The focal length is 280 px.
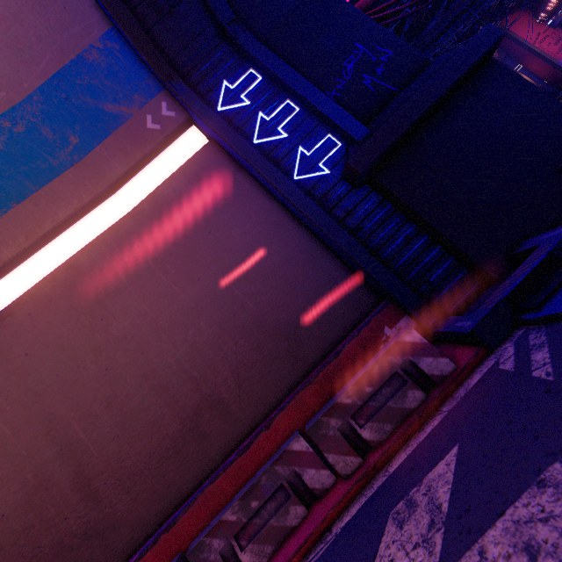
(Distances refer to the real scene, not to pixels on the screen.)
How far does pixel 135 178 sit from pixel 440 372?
8748mm

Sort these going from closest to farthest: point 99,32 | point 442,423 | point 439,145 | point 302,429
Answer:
point 442,423 → point 302,429 → point 439,145 → point 99,32

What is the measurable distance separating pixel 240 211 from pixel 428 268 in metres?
4.75

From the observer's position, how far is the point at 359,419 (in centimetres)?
451

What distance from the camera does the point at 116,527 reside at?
19.0 feet

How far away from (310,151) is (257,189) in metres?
1.64

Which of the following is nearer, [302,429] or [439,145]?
[302,429]

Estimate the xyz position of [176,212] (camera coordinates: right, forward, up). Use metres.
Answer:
(-2.79, 7.55, 1.85)

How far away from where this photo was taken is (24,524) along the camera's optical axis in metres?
5.70

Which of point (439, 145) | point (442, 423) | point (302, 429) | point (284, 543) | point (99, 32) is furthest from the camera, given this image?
point (99, 32)

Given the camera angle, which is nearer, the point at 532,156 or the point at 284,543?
the point at 284,543

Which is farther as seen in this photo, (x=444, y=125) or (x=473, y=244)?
(x=444, y=125)

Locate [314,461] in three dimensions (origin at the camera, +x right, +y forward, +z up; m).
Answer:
(0.56, 4.63, -2.98)

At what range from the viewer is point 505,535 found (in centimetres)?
216

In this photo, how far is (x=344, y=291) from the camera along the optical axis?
22.3 ft

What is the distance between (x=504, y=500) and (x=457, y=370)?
215cm

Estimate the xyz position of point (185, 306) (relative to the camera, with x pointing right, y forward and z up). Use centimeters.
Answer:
(-237, 699, -62)

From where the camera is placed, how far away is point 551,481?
2203 mm

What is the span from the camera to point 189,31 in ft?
23.6

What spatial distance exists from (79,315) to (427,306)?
319 inches

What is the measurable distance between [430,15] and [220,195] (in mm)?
24998

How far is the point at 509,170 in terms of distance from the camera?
19.3 ft

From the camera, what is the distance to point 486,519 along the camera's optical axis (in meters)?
2.36
